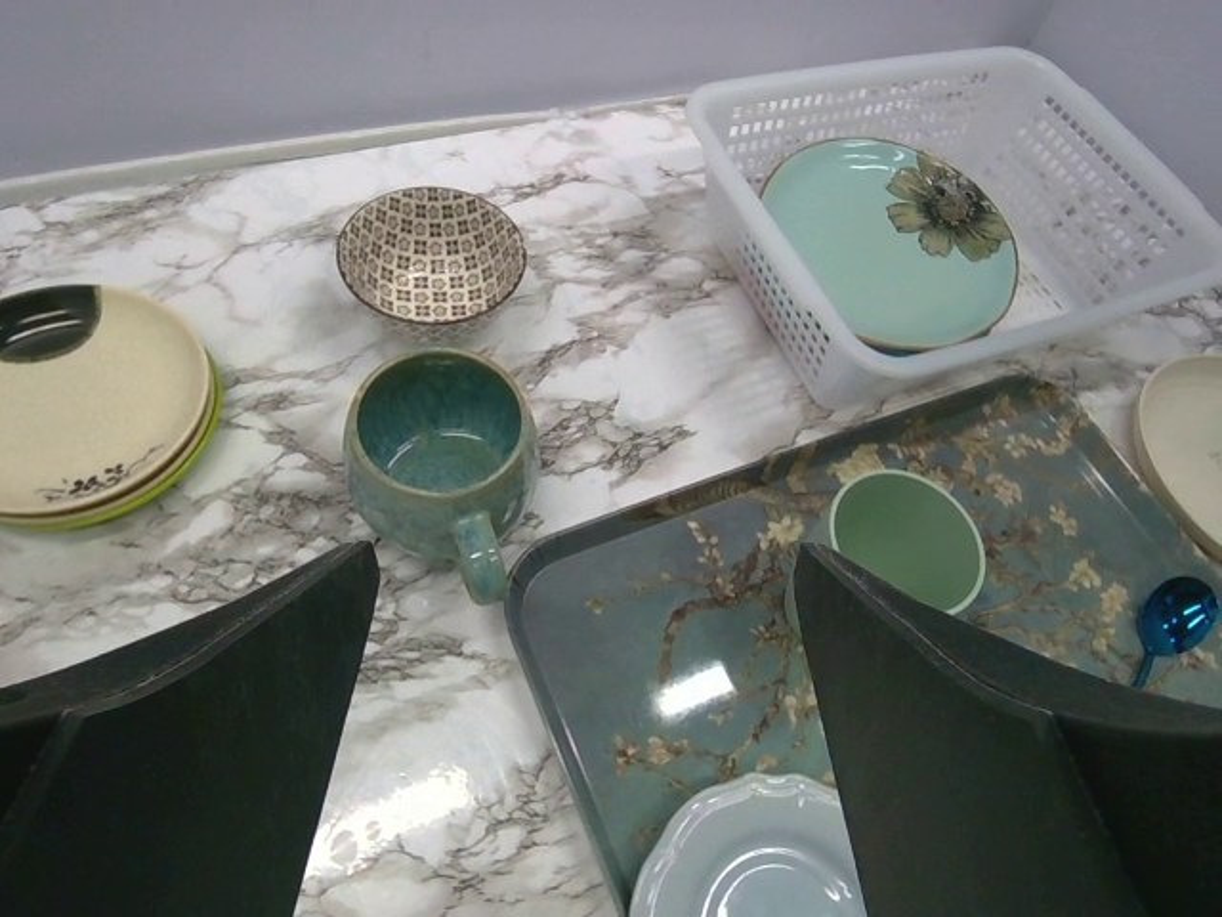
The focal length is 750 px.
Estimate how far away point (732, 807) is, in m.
0.370
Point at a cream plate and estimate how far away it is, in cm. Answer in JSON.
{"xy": [1177, 430], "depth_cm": 57.0}
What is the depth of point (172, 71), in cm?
51.7
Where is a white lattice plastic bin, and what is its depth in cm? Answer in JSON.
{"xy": [1117, 239], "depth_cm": 58.7}
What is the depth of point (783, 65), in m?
0.723
